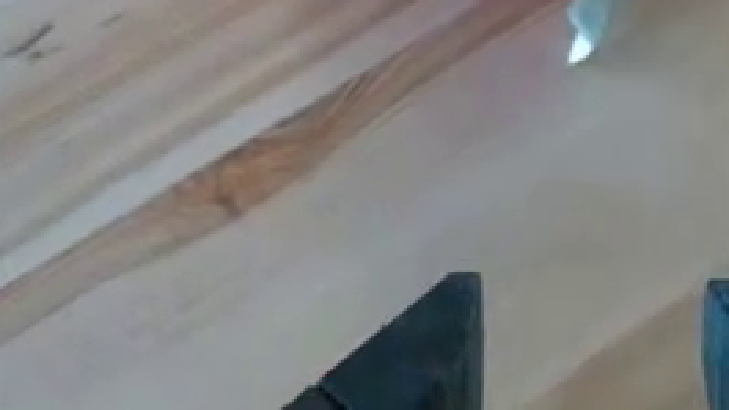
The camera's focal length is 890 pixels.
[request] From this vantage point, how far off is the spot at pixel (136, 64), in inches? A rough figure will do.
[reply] 9
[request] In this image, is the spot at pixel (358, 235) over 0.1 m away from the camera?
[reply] yes
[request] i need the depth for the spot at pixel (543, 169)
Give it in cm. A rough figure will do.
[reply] 23
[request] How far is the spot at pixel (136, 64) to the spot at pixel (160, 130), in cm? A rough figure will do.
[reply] 2
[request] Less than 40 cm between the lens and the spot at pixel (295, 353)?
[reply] yes
